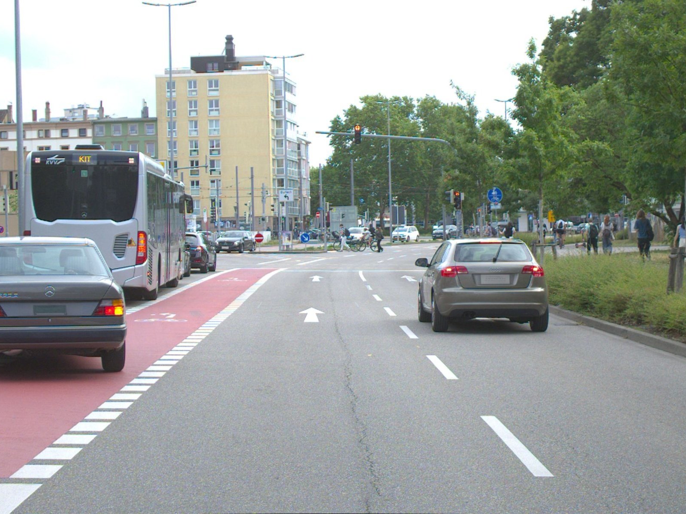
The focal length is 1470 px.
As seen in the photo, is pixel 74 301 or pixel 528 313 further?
pixel 528 313

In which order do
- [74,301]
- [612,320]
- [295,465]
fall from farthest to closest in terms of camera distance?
[612,320] > [74,301] > [295,465]

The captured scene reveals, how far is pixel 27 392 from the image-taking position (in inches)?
539

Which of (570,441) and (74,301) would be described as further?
(74,301)

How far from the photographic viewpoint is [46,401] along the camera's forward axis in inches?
510

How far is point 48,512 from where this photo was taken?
7.91 metres

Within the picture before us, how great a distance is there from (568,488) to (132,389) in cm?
608

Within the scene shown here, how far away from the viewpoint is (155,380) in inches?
585

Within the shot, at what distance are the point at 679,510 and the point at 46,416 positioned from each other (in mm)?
5729

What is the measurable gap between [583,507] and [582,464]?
149 centimetres

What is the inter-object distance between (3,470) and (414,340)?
38.8 feet

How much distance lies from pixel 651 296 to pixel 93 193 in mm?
12565

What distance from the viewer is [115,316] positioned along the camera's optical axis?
14179 mm

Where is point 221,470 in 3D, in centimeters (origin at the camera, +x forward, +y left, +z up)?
(933, 77, -135)

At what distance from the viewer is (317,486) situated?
8.74 m

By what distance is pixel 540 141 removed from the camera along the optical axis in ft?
111

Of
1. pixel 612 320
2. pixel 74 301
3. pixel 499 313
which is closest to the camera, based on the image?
pixel 74 301

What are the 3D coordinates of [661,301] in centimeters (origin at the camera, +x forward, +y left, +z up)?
(2237, -484, -67)

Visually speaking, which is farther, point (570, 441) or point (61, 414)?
point (61, 414)

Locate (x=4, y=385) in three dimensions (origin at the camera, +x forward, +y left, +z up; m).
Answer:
(14.27, 3.30, -1.25)

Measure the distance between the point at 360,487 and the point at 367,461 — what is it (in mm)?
871

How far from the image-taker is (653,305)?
2226cm

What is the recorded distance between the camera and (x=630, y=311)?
923 inches
